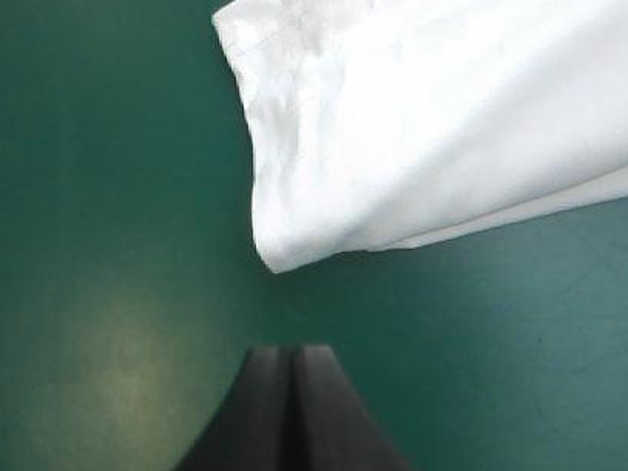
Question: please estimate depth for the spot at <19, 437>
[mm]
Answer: 344 millimeters

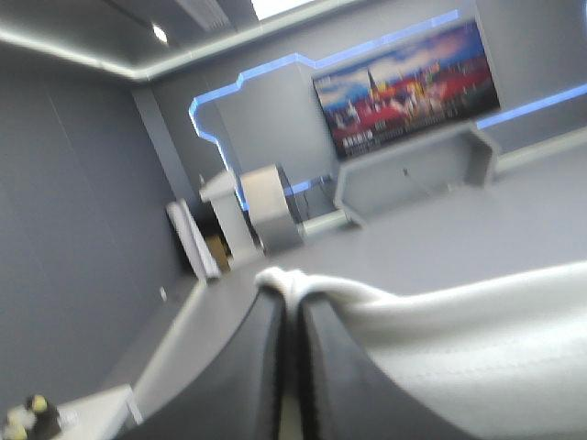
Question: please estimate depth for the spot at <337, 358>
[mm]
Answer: 81 millimeters

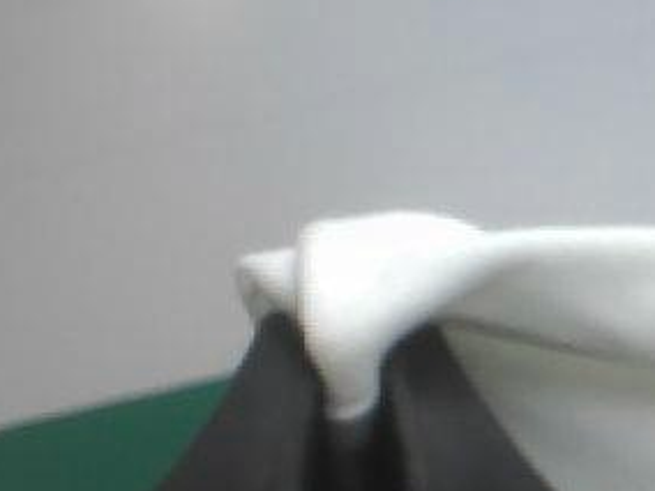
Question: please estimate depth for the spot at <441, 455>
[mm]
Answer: 89 millimeters

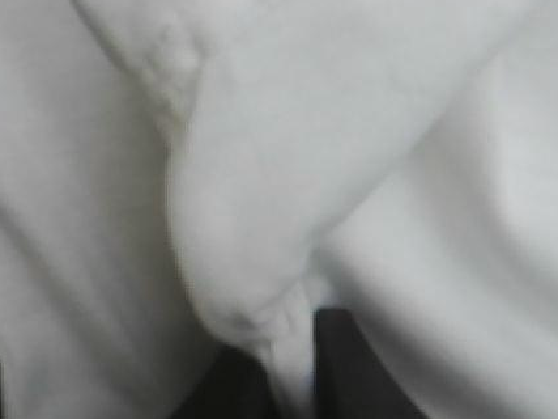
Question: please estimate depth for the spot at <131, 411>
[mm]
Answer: 117 millimeters

